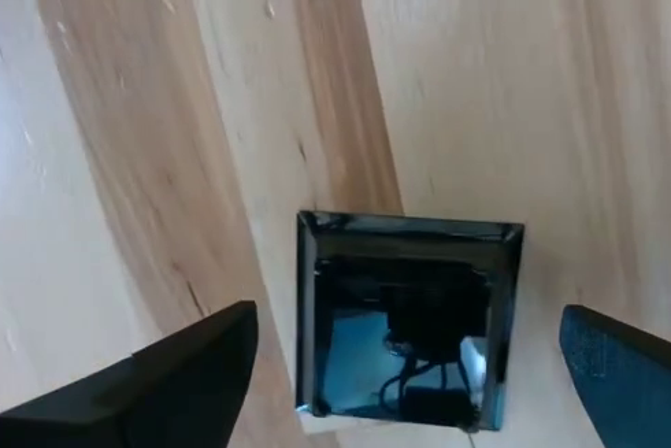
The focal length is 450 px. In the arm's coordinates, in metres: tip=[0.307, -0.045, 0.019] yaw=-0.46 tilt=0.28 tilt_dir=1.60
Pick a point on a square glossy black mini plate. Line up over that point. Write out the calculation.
Square glossy black mini plate: at (403, 322)
Where the gripper would land: (419, 327)
Offset right in the image: about -0.004 m
Offset up in the image: about 0.001 m
Image right, in the arm's axes = (cos(yaw), sin(yaw)) = (cos(-0.46), sin(-0.46)) = (0.896, -0.444)
Image up, in the arm's axes = (-sin(yaw), cos(yaw)) = (0.444, 0.896)
Move = offset right * image right + offset up * image up = -0.004 * (0.896, -0.444) + 0.001 * (0.444, 0.896) = (-0.003, 0.003) m
New position = tip + move = (0.307, -0.045) + (-0.003, 0.003) = (0.304, -0.042) m
Length of the move = sqrt((-0.003)^2 + 0.003^2) = 0.004 m
Lined up already (within 0.02 m)? 0.004 < 0.02, so yes
